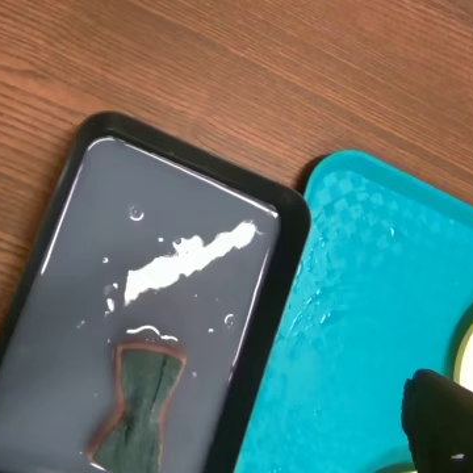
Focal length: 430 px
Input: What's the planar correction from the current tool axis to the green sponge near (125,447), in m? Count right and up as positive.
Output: -0.053, -0.200
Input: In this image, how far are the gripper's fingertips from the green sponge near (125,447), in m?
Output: 0.249
